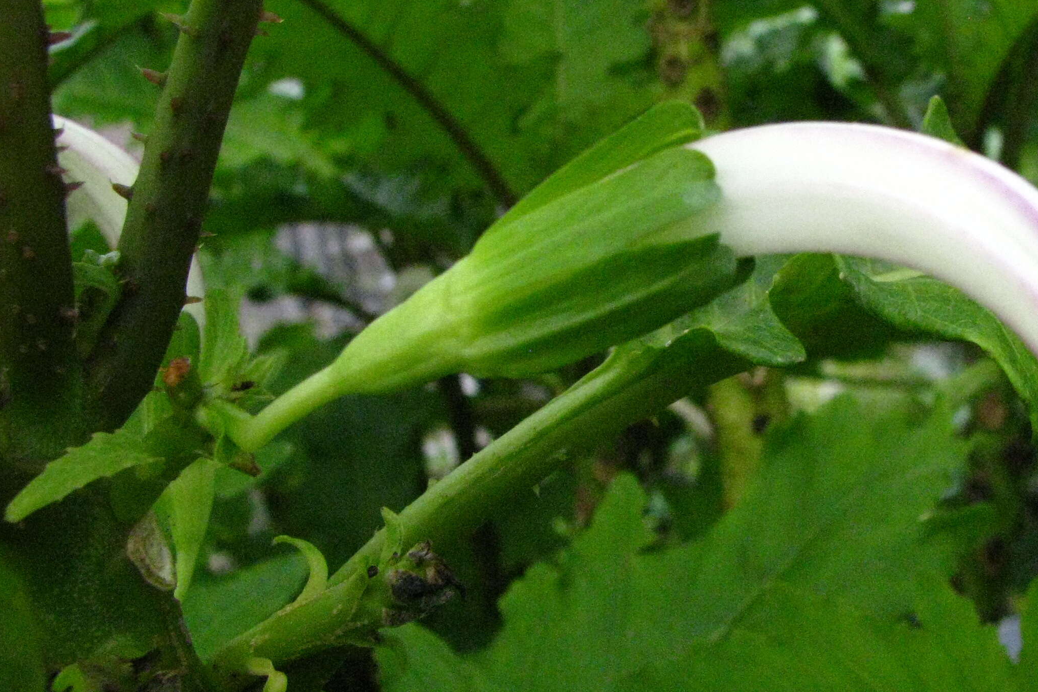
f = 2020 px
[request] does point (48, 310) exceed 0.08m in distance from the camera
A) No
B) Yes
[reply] B)
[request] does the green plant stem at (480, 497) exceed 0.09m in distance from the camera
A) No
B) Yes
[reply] B)
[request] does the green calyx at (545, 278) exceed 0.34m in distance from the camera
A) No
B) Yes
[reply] A)
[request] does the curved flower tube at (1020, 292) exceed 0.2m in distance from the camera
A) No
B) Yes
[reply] A)
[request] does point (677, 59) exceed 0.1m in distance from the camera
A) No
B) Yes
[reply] B)
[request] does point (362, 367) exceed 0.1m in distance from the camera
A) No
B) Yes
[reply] B)
